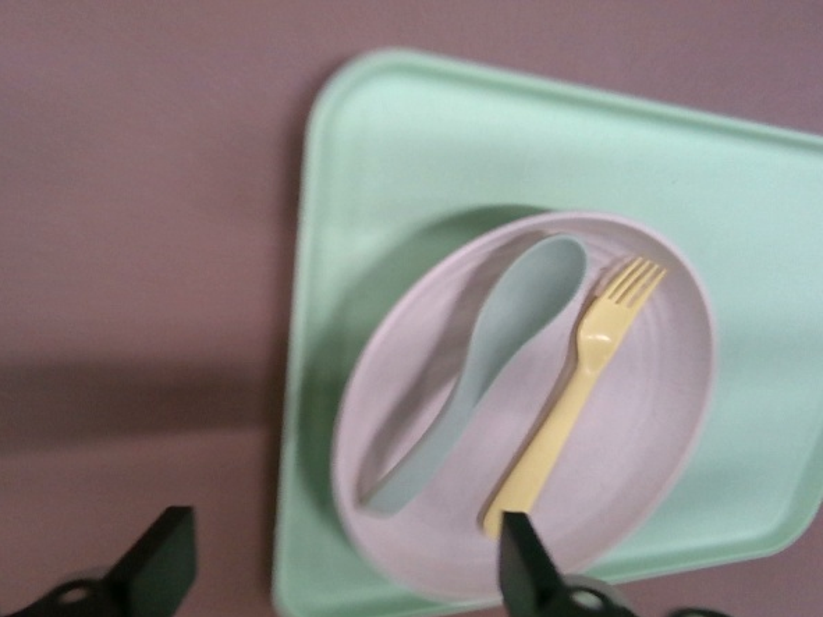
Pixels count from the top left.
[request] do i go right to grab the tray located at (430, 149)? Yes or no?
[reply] Yes.
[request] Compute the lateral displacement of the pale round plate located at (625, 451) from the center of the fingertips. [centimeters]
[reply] That's 14.1 centimeters to the right.
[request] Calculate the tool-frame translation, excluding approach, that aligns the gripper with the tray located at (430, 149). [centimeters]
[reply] To line the gripper up with the tray located at (430, 149) in its own frame, it should move 2.9 centimeters to the right and 13.2 centimeters up.
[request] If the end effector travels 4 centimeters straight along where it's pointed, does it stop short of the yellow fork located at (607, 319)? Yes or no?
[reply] Yes.
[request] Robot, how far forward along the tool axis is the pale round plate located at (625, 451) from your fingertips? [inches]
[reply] The pale round plate located at (625, 451) is 4.9 inches ahead.
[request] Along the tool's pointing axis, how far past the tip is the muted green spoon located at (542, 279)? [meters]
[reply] Roughly 0.062 meters.
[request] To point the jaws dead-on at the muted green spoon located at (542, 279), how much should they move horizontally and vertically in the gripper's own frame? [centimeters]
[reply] To line the gripper up with the muted green spoon located at (542, 279) in its own frame, it should move 7.5 centimeters to the right and 8.2 centimeters up.
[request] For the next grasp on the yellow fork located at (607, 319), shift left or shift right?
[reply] It's right for the yellow fork located at (607, 319).
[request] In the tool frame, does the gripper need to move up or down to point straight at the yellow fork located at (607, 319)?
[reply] For pointing at the yellow fork located at (607, 319), the required vertical shift in the gripper's own frame is up.
